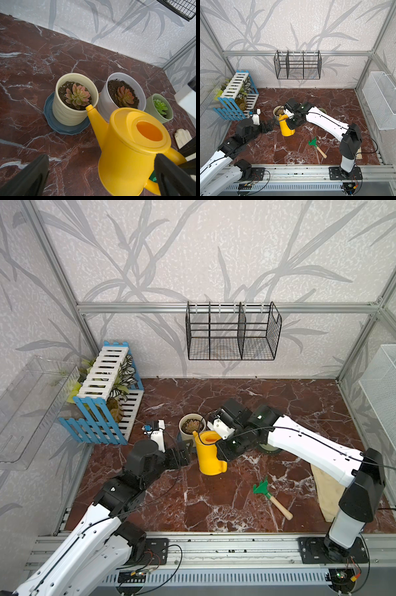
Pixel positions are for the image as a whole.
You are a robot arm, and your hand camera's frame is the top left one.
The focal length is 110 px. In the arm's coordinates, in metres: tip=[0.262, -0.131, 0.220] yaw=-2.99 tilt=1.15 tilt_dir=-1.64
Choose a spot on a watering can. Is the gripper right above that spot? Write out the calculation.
Watering can: pixel (131, 144)
Going straight down, the gripper lands at: (58, 173)
Error right in the picture: about 0.053 m
Error up in the picture: about 0.022 m
Picture right, in the arm's axes = (cos(yaw), sin(yaw)) = (cos(-2.99), sin(-2.99)) = (-0.989, -0.151)
Picture up, in the arm's axes = (-sin(yaw), cos(yaw)) = (0.151, -0.989)
Move = error right * picture right + error up * picture up = 0.053 * (-0.989, -0.151) + 0.022 * (0.151, -0.989) = (-0.049, -0.030) m
Goal = tip + move = (0.262, -0.131) + (-0.049, -0.030) = (0.213, -0.161) m
Length of the move = sqrt((-0.049)^2 + (-0.030)^2) = 0.057 m
Lined up (within 0.02 m)? 0.057 >= 0.02, so no
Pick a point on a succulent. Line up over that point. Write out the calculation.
Succulent: pixel (160, 105)
Going straight down, the gripper lands at: (58, 173)
Error right in the picture: about 0.301 m
Error up in the picture: about 0.197 m
Picture right, in the arm's axes = (cos(yaw), sin(yaw)) = (cos(-2.99), sin(-2.99)) = (-0.989, -0.151)
Picture up, in the arm's axes = (-sin(yaw), cos(yaw)) = (0.151, -0.989)
Move = error right * picture right + error up * picture up = 0.301 * (-0.989, -0.151) + 0.197 * (0.151, -0.989) = (-0.268, -0.240) m
Goal = tip + move = (0.262, -0.131) + (-0.268, -0.240) = (-0.006, -0.371) m
Length of the move = sqrt((-0.268)^2 + (-0.240)^2) = 0.360 m
Lined up to begin with (within 0.02 m)? 0.360 >= 0.02, so no
